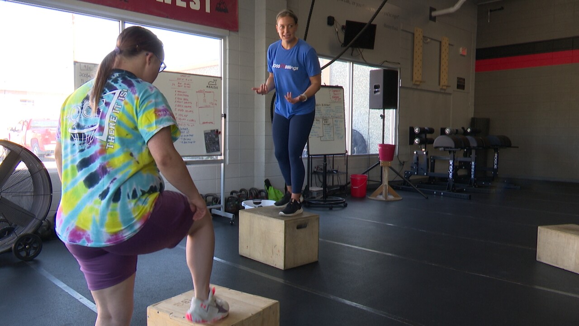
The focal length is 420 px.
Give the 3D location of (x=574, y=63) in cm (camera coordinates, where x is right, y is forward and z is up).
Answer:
(564, 838, 196)

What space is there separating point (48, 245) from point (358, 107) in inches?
198

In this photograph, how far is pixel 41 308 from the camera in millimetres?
2209

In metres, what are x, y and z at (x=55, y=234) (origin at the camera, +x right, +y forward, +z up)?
(-2.01, 3.64, -0.61)

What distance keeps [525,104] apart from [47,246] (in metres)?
9.18

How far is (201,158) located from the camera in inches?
193

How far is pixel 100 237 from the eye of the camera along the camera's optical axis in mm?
1120

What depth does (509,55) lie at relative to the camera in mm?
9242

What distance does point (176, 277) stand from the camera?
271 cm

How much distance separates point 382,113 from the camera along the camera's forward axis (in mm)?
7031

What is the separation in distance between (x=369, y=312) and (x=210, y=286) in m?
0.88

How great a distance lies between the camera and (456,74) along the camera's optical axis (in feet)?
29.5

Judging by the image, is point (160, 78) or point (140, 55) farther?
point (160, 78)

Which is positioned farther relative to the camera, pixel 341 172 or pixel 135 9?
pixel 341 172

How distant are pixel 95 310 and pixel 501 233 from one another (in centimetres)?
349

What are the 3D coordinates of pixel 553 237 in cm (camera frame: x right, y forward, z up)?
(185, 296, -52)

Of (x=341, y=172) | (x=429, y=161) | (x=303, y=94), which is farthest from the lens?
(x=429, y=161)

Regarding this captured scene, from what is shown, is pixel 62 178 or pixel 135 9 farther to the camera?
pixel 135 9

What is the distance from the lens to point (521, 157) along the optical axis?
9.16 m

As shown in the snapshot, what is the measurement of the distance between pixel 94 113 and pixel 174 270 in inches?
76.3

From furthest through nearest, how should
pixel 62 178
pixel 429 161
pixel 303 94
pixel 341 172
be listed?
pixel 429 161 → pixel 341 172 → pixel 303 94 → pixel 62 178

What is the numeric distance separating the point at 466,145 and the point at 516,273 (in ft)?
14.3

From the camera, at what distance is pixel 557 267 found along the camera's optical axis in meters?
2.95
